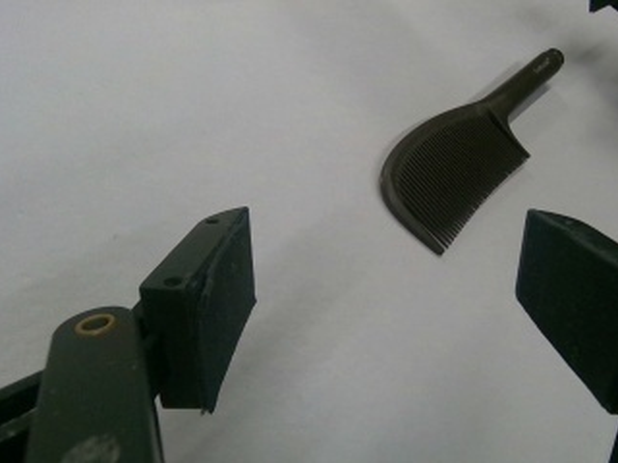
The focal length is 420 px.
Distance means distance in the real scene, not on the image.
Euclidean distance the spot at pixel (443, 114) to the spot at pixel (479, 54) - 10.5 cm
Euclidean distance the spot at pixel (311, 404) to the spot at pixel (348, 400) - 1.3 cm
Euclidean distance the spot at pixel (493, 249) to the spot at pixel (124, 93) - 17.9 cm
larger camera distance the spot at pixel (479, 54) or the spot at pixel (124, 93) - The spot at pixel (479, 54)
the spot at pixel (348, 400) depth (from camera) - 14.0 cm
